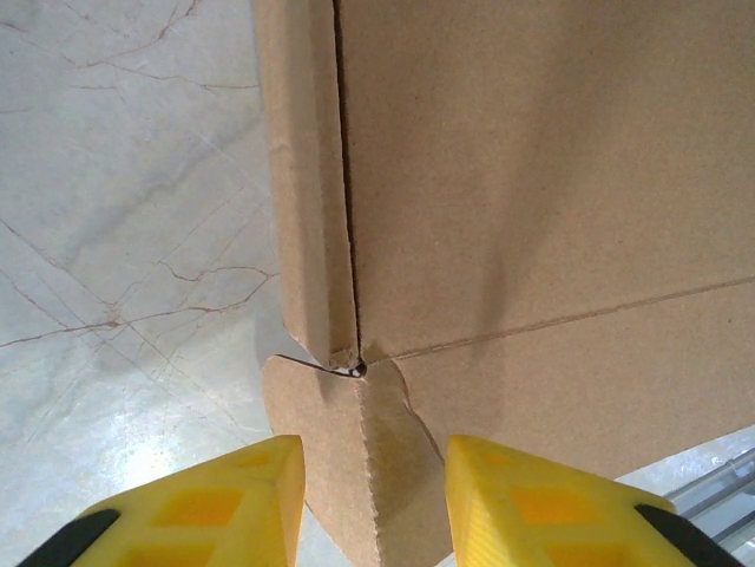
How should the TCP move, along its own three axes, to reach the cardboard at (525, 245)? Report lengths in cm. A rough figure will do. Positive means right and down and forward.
[+3, -4, +2]
